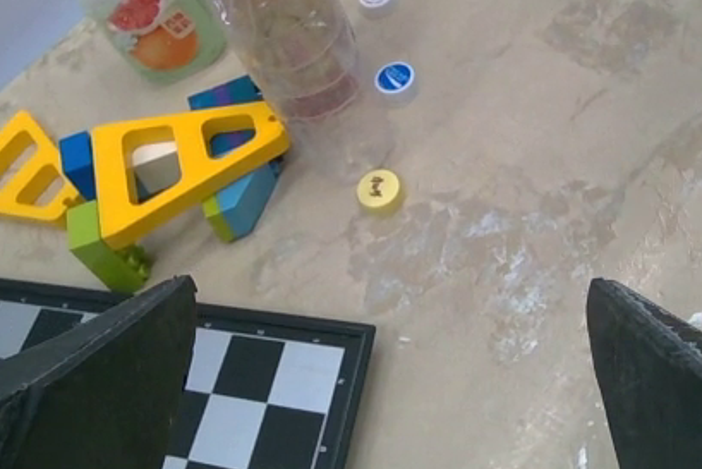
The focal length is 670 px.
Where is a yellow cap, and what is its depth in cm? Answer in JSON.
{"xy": [378, 191], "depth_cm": 43.5}
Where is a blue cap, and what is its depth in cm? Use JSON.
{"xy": [395, 76], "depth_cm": 48.0}
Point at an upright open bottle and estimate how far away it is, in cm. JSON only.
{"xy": [280, 21], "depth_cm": 32.9}
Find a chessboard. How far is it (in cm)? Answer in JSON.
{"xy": [211, 452], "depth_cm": 35.3}
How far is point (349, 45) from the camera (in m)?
0.374
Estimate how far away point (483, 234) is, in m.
0.412
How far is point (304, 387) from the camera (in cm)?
36.2
